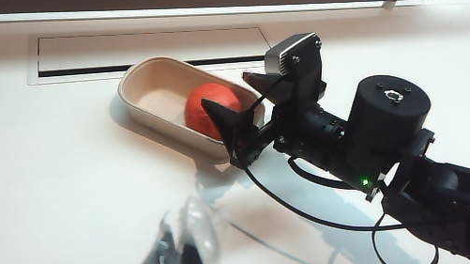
How far is the orange seen at (198,114) from my fingertips? 43.1 cm
